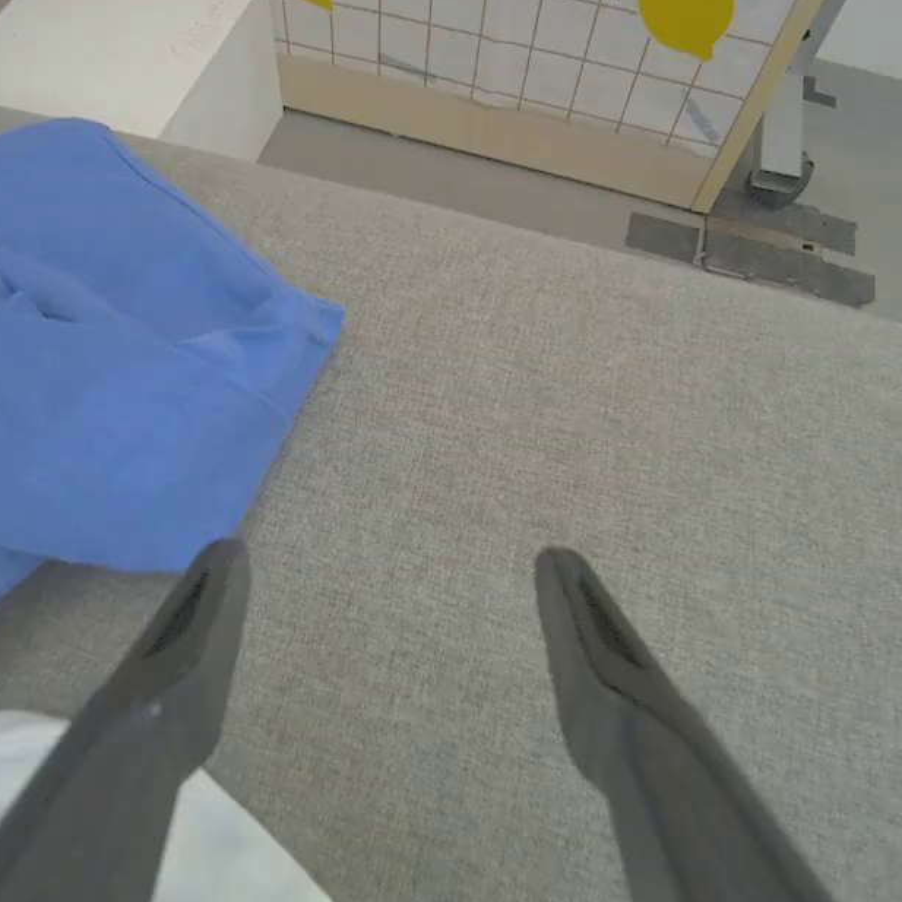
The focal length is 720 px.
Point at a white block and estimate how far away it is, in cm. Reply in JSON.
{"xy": [133, 48], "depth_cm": 63.1}
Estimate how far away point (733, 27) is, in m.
0.584
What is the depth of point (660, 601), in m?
0.199
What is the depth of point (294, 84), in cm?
77.3
